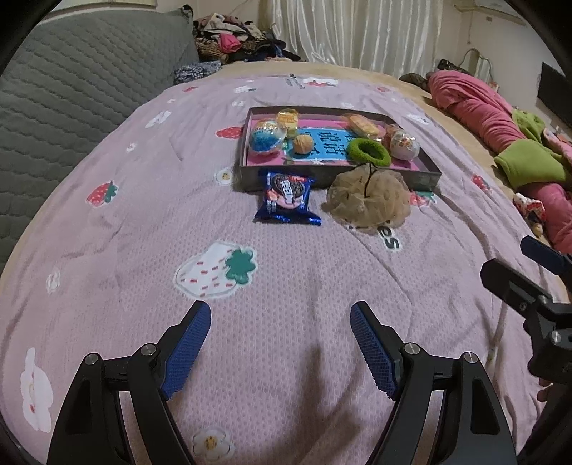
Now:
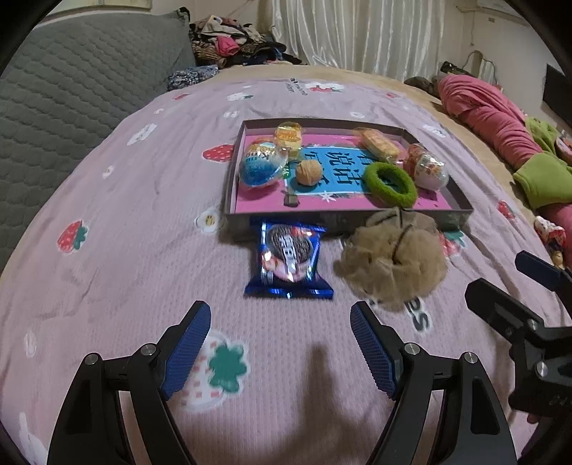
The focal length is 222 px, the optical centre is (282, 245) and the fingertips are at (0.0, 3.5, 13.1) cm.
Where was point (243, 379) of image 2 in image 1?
[252, 273]
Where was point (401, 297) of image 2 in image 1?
[374, 224]
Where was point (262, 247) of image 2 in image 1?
[268, 187]
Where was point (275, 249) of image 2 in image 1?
[277, 188]
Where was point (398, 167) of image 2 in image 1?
[377, 142]
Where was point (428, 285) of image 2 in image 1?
[397, 220]
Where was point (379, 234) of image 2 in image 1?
[353, 177]
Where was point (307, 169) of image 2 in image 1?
[301, 140]
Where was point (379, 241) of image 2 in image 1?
[354, 182]
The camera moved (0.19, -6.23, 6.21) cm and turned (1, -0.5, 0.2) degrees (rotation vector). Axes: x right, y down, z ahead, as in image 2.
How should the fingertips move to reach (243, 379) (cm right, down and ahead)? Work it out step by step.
Match in image 1: (252, 273)
Lens distortion: too large to triangulate
Depth by eye ≈ 12.9 cm
Right of the camera ≈ -2.6 cm
Down from the camera ≈ 9.1 cm
From the fingertips = (right, down, depth) - fingertips = (-2.6, 9.1, 12.9) - (0.0, 3.5, 13.1) = (-2.6, 5.6, -0.2) cm
Is that point where the fingertips would close? no
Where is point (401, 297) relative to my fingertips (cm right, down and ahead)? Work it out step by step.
Match in image 1: (374, 224)
Lens distortion: too large to triangulate
Depth by eye ≈ 15.8 cm
Right of the camera ≈ 9.7 cm
Down from the camera ≈ 4.3 cm
From the fingertips = (right, down, depth) - fingertips = (9.7, 4.3, 15.8) - (0.0, 3.5, 13.1) = (9.7, 0.8, 2.7) cm
Is that point where the fingertips would close? no
